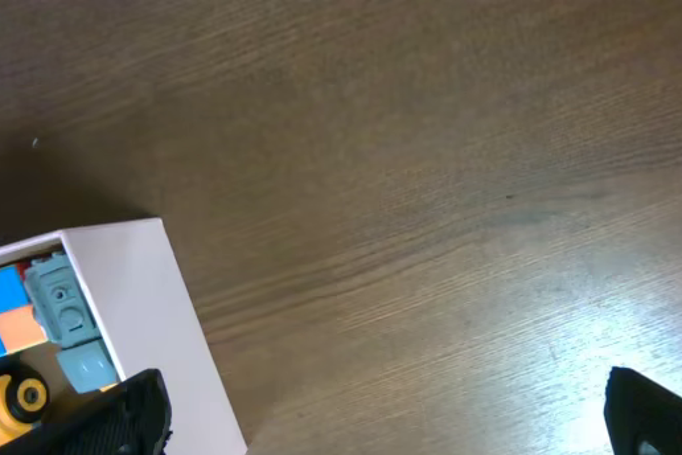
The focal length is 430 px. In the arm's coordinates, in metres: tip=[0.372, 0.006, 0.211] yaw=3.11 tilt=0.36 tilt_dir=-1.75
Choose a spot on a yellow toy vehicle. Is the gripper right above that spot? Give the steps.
Yellow toy vehicle: at (1, 397)
Spot straight below the gripper: (360, 261)
Gap right in the picture ≈ -0.231 m
Gap up in the picture ≈ -0.084 m
Picture right, in the arm's axes = (cos(yaw), sin(yaw)) = (cos(3.11), sin(3.11)) = (-1.000, 0.032)
Picture up, in the arm's axes = (-sin(yaw), cos(yaw)) = (-0.032, -1.000)
Move = gap right × picture right + gap up × picture up = -0.231 × (-1.000, 0.032) + (-0.084) × (-0.032, -1.000) = (0.234, 0.077) m
Target = tip + move = (0.372, 0.006) + (0.234, 0.077) = (0.606, 0.083) m
Distance to move = √(0.234² + 0.077²) = 0.246 m
Lined up (within 0.02 m)? 0.246 ≥ 0.02, so no
